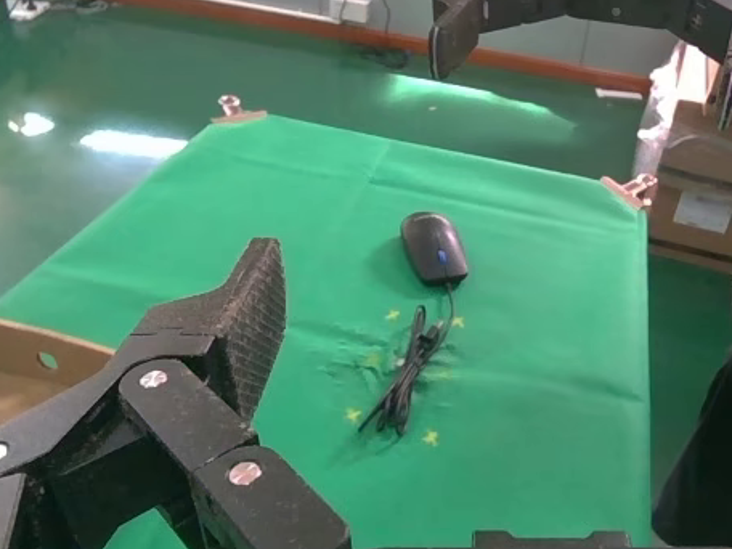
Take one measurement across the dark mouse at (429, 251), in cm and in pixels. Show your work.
Physical size ≈ 6.0 cm
Endpoints: (408, 259), (460, 240)
Size in the image = √((460 − 408)² + (259 − 240)²) = 55 px
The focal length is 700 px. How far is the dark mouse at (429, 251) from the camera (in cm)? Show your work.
Distance from the camera = focal length × physical size ÷ size in the image = 700 × 6.0 ÷ 55 = 76.4 cm
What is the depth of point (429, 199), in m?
0.86
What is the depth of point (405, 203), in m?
0.84
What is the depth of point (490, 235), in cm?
80.8
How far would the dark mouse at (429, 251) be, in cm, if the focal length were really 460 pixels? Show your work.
Distance from the camera = focal length × physical size ÷ size in the image = 460 × 6.0 ÷ 55 = 50.2 cm
